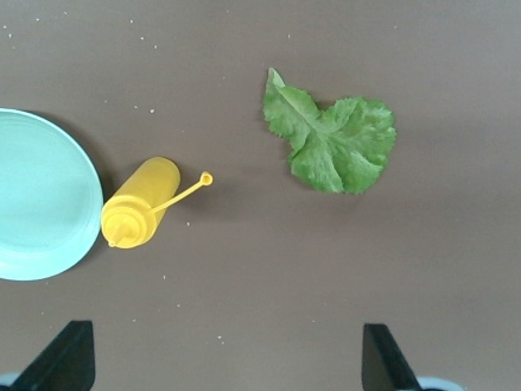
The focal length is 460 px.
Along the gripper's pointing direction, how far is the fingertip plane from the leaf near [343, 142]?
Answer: The leaf near [343, 142]: 353 mm.
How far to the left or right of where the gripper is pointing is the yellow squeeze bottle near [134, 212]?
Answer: Around 93 mm left.
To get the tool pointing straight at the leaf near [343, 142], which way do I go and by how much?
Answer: I'd say 103 mm right and 47 mm up.
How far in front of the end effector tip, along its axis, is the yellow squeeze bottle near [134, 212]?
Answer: Around 216 mm to go.
